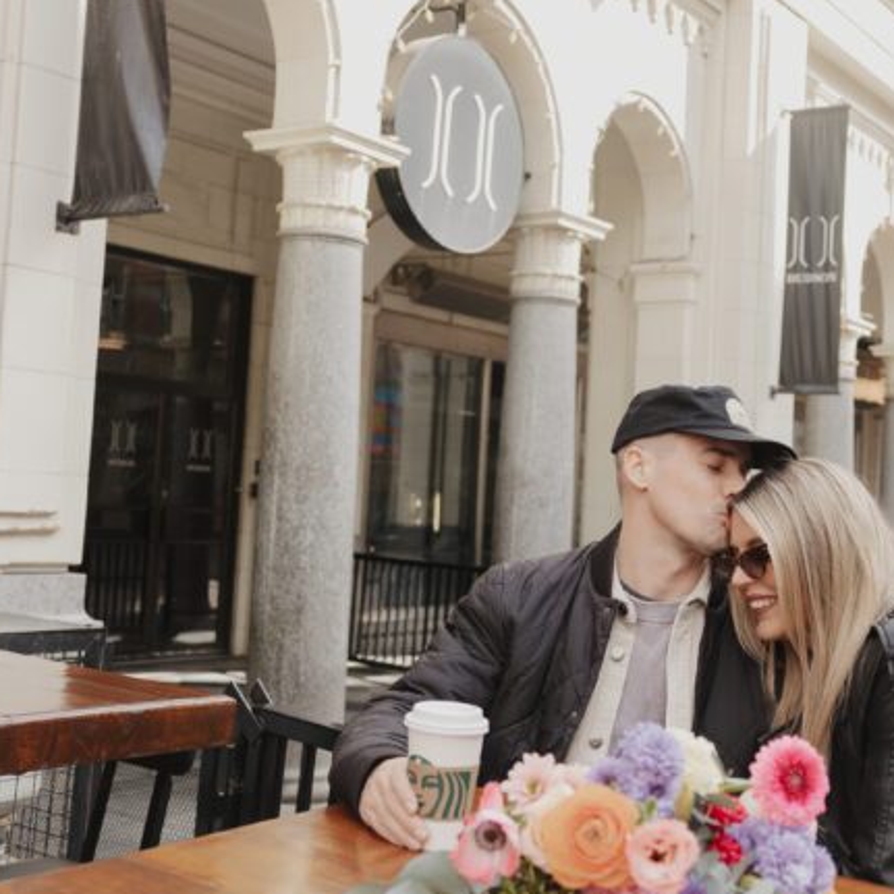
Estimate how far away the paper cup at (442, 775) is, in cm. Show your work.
Opposite edges: (446, 701), (446, 851)
Real span ≈ 20.2 cm
Apparent span = 851 - 701 = 150 px
Focal length ≈ 1410 px
Depth = focal length * real span / apparent span = 1410 * 20.2 / 150 = 189.9 cm
